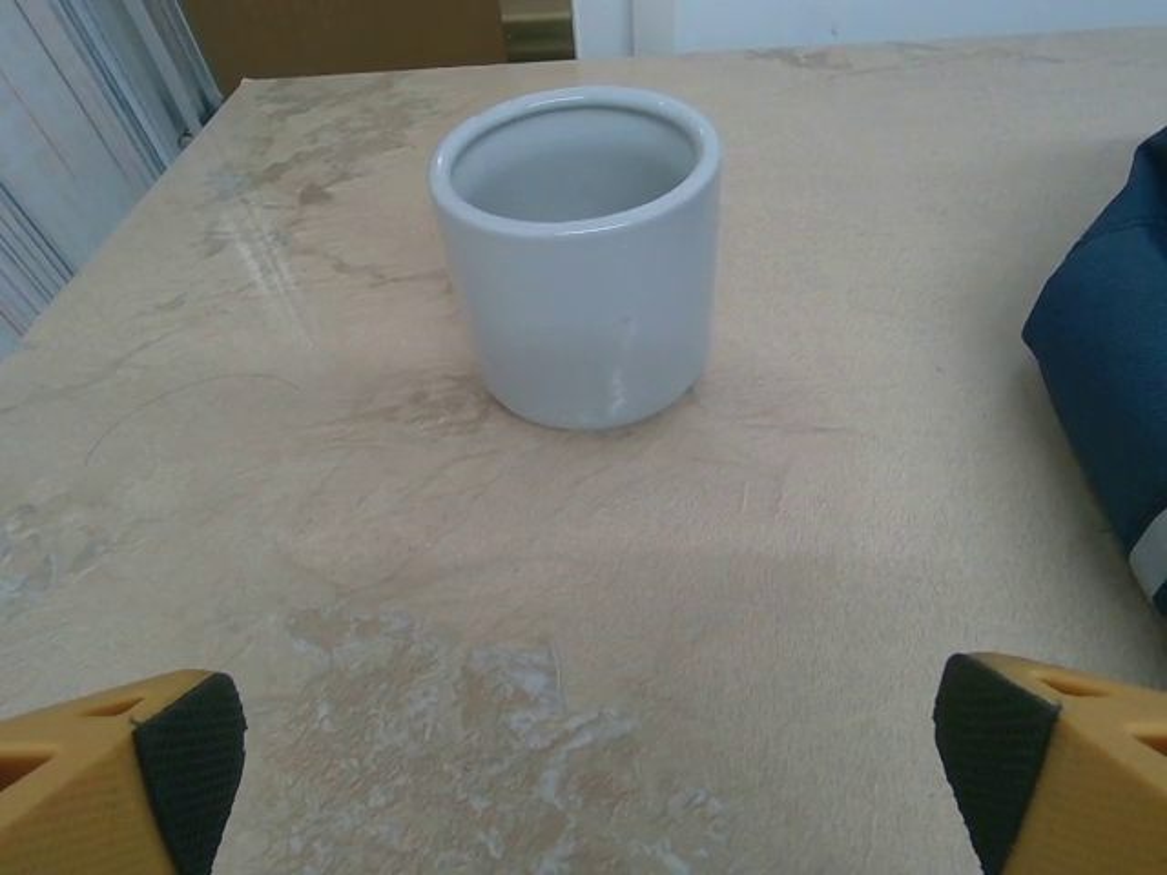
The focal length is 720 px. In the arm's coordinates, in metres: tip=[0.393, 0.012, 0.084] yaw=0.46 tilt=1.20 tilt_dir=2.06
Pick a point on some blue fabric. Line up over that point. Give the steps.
Blue fabric: pixel (1096, 329)
Going straight down, the gripper lands at: (618, 842)
Error right in the image: about 0.123 m
Error up in the image: about 0.101 m
Image right, in the arm's axes = (cos(yaw), sin(yaw)) = (cos(0.46), sin(0.46)) = (0.896, 0.444)
Image up, in the arm's axes = (-sin(yaw), cos(yaw)) = (-0.444, 0.896)
Move = error right * image right + error up * image up = 0.123 * (0.896, 0.444) + 0.101 * (-0.444, 0.896) = (0.065, 0.145) m
New position = tip + move = (0.393, 0.012) + (0.065, 0.145) = (0.458, 0.157) m
Length of the move = sqrt(0.065^2 + 0.145^2) = 0.159 m
Already lined up (within 0.02 m)? 0.159 >= 0.02, so no
